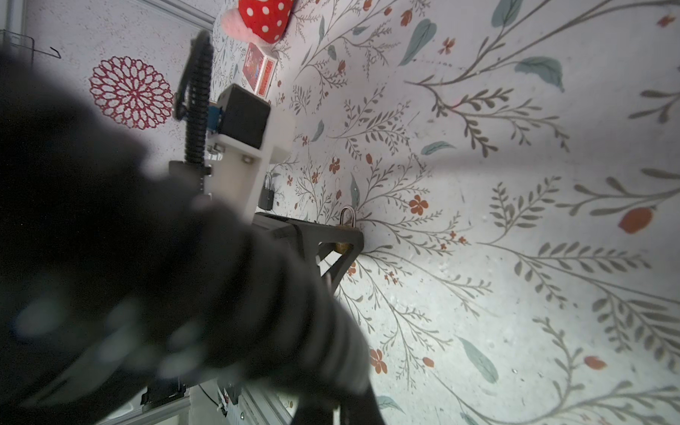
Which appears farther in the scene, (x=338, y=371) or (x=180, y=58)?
(x=180, y=58)

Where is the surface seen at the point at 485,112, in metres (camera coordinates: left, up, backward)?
(-0.087, 0.056, -0.149)

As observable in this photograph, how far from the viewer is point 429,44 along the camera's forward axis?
0.585ft

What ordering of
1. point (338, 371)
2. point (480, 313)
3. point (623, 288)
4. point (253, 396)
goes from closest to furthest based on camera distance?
1. point (338, 371)
2. point (623, 288)
3. point (480, 313)
4. point (253, 396)

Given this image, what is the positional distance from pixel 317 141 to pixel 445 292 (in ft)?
0.64

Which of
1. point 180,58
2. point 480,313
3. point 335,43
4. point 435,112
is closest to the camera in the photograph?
point 480,313

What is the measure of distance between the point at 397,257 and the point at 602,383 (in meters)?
0.12

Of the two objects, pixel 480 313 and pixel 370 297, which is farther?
pixel 370 297

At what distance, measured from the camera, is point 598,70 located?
0.11 meters

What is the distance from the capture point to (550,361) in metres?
0.12

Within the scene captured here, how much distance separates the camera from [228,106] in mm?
130

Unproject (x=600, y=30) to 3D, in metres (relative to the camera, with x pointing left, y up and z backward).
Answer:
(-0.119, 0.078, -0.112)

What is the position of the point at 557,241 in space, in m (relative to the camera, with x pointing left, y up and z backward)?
(-0.106, -0.013, -0.124)

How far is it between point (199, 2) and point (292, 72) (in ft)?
1.95

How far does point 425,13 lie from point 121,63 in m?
0.79

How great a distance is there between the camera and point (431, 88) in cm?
17.6

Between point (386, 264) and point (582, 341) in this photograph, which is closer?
point (582, 341)

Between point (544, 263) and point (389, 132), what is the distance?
0.427ft

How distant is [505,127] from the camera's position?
0.463ft

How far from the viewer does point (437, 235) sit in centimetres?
17.1

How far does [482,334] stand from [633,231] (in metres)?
0.08

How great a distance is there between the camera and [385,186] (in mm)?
205

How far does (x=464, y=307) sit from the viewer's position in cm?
15.7
